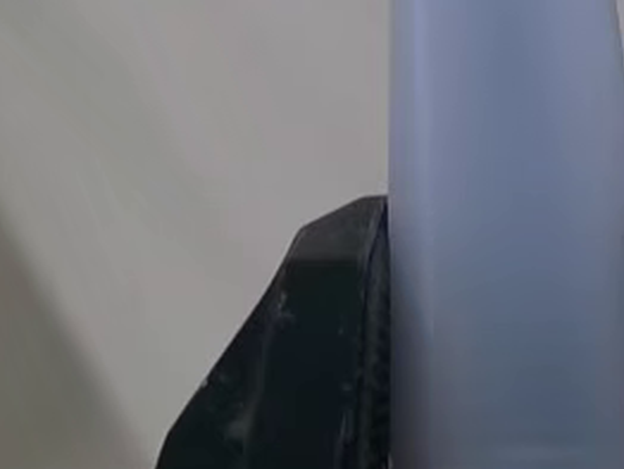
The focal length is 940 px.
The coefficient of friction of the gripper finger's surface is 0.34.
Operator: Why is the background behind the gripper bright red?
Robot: The background isn't bright red; it's a pale off-white or greyish colour.
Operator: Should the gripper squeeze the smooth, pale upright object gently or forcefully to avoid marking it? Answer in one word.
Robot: Gently
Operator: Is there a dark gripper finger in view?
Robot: Yes, there is.
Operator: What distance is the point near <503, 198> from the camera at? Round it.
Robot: 9 cm
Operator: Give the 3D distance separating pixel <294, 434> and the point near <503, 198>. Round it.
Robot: 3 cm
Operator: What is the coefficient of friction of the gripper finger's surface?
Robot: The gripper finger's surface has a coefficient of friction of 0.34.
